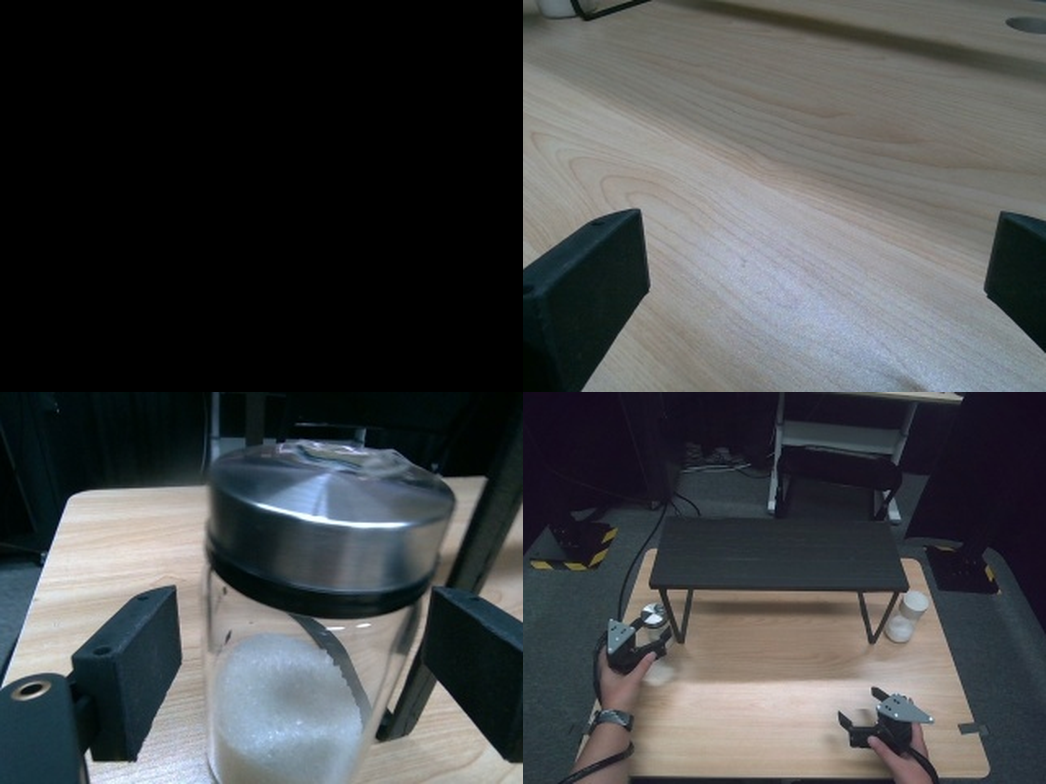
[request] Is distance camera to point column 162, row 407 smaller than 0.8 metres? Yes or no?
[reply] No.
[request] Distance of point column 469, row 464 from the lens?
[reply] 1.357 metres.
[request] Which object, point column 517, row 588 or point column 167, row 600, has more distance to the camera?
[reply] Point column 517, row 588.
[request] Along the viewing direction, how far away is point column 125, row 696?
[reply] 0.068 metres.
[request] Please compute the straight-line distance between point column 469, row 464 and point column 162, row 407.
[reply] 1.405 metres.
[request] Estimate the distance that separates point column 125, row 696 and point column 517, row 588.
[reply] 0.294 metres.
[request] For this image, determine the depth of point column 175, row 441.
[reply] 1.822 metres.
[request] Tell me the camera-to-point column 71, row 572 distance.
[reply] 0.243 metres.
